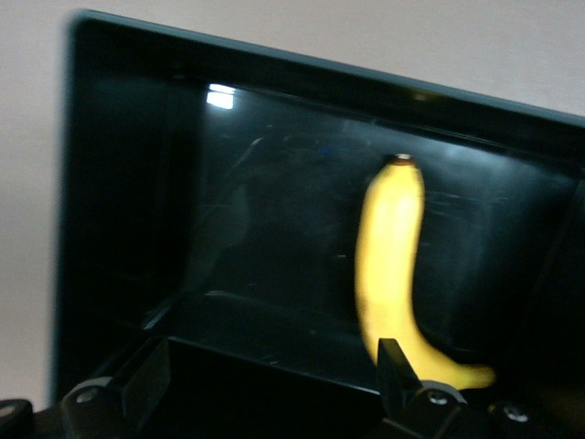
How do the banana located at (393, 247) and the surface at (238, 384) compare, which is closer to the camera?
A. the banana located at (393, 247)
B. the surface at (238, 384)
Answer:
A
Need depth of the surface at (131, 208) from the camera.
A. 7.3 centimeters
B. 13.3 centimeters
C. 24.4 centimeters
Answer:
C
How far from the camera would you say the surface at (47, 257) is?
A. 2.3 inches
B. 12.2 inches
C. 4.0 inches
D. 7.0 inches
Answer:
B
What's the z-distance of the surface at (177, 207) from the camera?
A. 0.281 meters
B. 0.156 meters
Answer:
A
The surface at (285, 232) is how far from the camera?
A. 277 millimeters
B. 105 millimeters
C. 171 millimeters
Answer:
A
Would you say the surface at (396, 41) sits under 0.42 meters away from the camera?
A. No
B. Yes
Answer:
B
